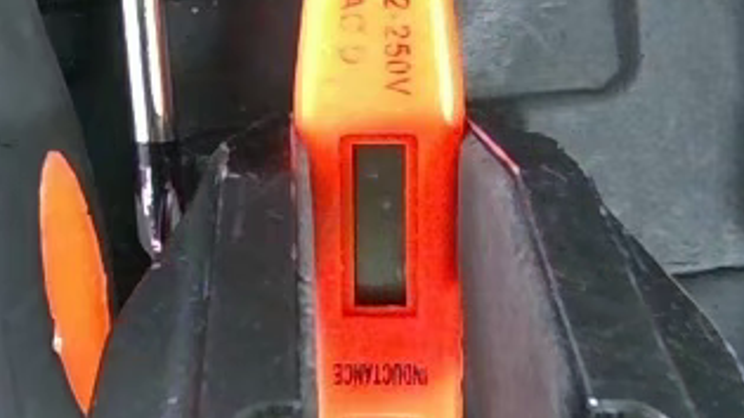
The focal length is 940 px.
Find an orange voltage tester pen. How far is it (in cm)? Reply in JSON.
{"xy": [362, 69], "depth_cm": 8.8}
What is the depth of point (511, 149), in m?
0.086
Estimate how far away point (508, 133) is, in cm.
9.1
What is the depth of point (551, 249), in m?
0.070
